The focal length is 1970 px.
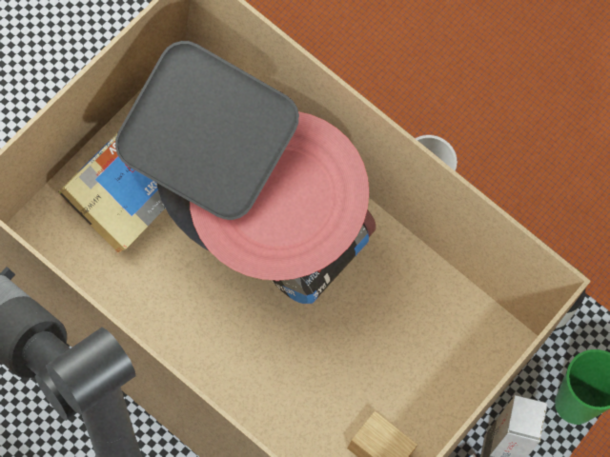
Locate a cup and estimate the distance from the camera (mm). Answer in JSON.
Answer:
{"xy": [585, 387], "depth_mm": 2432}

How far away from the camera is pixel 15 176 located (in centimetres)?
232.7

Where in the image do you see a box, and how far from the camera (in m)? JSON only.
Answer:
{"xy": [516, 429], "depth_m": 2.222}

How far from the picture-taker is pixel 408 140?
2293mm

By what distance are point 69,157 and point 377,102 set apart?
3.451ft

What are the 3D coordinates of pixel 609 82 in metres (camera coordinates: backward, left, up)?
(-3.476, -0.536, 0.258)

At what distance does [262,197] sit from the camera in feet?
7.657

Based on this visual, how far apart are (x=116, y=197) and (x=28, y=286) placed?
16.9 cm

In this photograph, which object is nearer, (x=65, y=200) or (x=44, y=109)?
(x=44, y=109)

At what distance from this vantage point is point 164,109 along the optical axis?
230.6 centimetres

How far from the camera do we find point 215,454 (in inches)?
90.14

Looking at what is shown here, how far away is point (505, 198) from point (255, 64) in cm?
103.8

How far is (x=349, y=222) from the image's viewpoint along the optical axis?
7.565 feet

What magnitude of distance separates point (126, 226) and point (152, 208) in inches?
1.62

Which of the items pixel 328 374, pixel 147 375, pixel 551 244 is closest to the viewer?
pixel 147 375

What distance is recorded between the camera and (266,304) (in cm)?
242.6

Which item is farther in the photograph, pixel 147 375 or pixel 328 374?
pixel 328 374

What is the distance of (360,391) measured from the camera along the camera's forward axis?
2.400 meters

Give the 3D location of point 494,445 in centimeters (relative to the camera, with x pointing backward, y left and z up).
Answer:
(-230.0, -22.0, -25.3)
